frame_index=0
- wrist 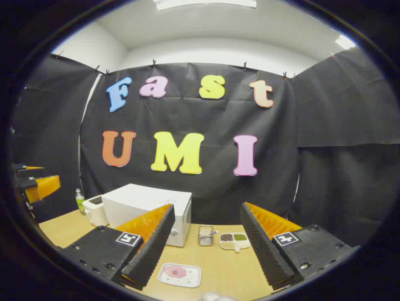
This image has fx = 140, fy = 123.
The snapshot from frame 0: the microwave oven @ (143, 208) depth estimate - 46.2 cm
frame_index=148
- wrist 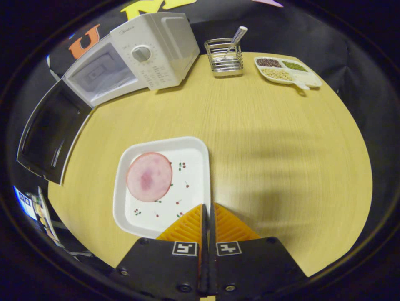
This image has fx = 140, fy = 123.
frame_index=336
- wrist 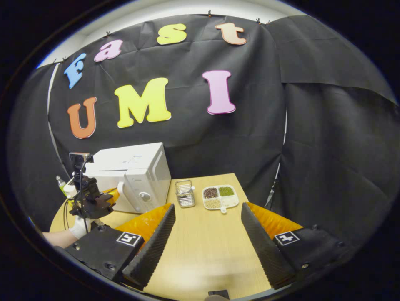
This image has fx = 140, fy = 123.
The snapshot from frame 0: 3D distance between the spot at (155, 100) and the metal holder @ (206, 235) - 106.0 cm
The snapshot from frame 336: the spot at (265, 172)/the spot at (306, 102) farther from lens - The spot at (265, 172)
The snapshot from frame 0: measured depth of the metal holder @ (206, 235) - 54.9 cm
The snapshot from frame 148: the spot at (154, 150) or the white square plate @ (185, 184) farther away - The spot at (154, 150)
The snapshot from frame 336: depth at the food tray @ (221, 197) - 56.6 cm
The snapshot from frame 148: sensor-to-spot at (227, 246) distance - 6.1 cm
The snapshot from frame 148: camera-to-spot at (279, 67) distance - 22.5 cm
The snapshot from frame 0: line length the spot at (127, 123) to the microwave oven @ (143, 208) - 69.9 cm
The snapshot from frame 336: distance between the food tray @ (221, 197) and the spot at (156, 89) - 76.4 cm
